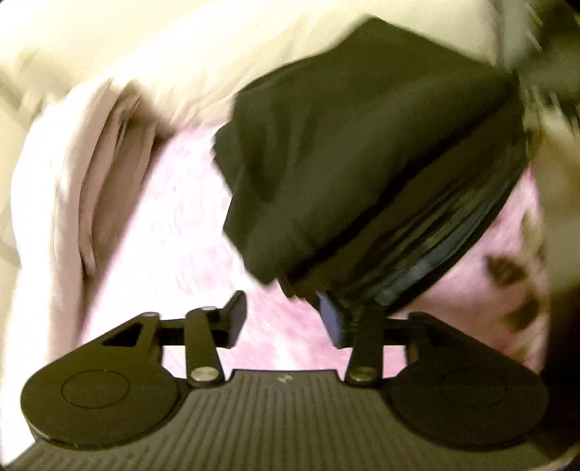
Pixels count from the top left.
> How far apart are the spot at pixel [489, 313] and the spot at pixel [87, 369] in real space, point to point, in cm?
30.6 cm
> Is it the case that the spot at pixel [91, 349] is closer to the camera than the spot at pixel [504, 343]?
yep
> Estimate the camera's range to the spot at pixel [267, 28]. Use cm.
37.5 cm
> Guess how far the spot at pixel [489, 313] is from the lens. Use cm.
21.2 cm
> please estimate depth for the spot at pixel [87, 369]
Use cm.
5.4 cm
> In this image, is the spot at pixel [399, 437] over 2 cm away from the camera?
yep
